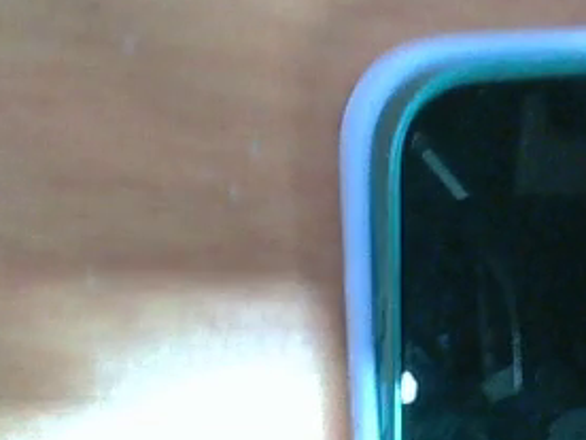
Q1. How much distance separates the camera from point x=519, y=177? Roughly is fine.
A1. approximately 119 mm

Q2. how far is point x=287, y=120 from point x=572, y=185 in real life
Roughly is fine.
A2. approximately 43 mm

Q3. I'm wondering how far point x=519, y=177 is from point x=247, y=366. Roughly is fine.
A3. approximately 50 mm

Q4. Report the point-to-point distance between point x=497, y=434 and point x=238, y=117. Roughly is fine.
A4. approximately 64 mm

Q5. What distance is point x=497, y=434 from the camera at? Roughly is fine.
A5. approximately 130 mm

